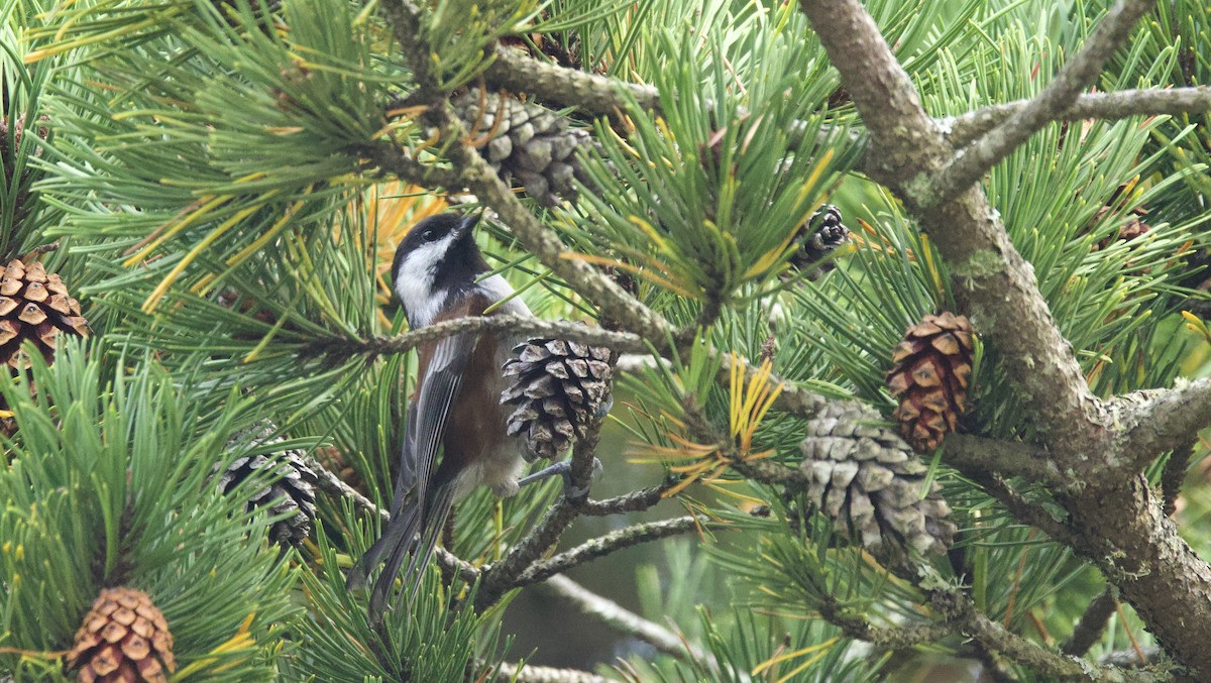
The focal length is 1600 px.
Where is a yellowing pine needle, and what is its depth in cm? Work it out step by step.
Pixel: (632, 269)
Opposite edges: (564, 252), (700, 297)
Size in pixels = sqrt((700 - 564)^2 + (297 - 252)^2) = 143 px
Real size: about 3.6 cm
Distance = focal length * real size / size in pixels = 1600 * 3.6 / 143 = 40.3 cm
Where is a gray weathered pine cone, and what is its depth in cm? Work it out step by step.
Pixel: (872, 482)
Opposite edges: (812, 418), (938, 551)
Size in pixels = sqrt((938 - 812)^2 + (551 - 418)^2) = 183 px
Real size: about 4.9 cm
Distance = focal length * real size / size in pixels = 1600 * 4.9 / 183 = 42.8 cm
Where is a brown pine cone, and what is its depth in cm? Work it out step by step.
Pixel: (526, 144)
Opposite edges: (461, 96), (575, 187)
Size in pixels = sqrt((575 - 461)^2 + (187 - 96)^2) = 146 px
Real size: about 3.9 cm
Distance = focal length * real size / size in pixels = 1600 * 3.9 / 146 = 42.7 cm
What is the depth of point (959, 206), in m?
0.427
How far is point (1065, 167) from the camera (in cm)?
45.7
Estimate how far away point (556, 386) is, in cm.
53.2
